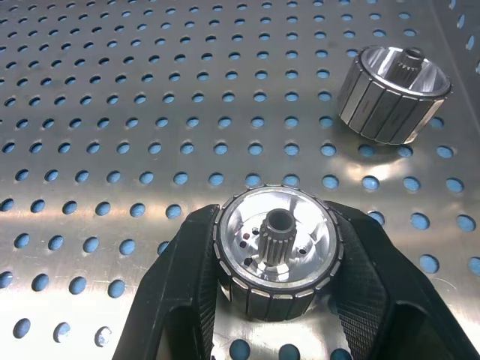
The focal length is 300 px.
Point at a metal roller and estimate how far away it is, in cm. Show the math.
Position in the image: (394, 90)
Opposite edges: (359, 132), (420, 50)
Size in the image = sqrt((420 - 359)^2 + (132 - 50)^2) = 102 px
Actual size: about 3.8 cm
Distance from the camera = focal length * actual size / size in the image = 300 * 3.8 / 102 = 11.2 cm
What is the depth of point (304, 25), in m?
0.175
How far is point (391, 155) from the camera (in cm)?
12.7
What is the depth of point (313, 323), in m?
0.091
